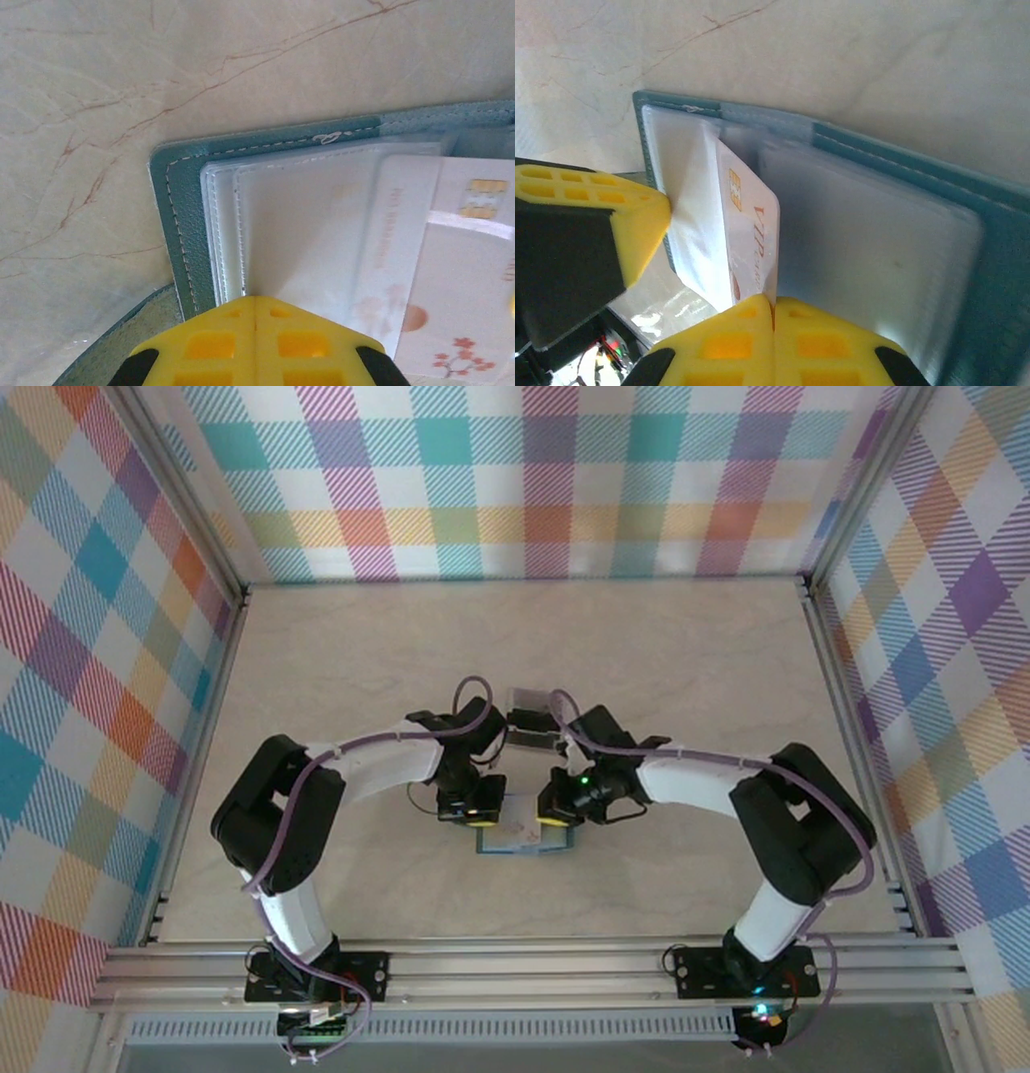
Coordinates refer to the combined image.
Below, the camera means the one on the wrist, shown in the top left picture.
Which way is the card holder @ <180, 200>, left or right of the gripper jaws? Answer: Left.
